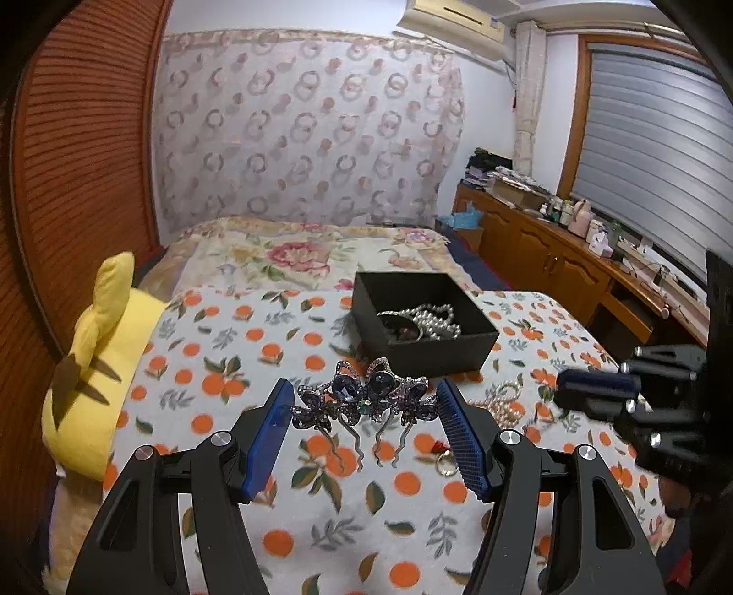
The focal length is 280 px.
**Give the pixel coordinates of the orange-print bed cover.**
(275, 504)

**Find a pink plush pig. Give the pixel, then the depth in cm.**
no pink plush pig in view

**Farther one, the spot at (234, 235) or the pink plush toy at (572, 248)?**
not in this picture

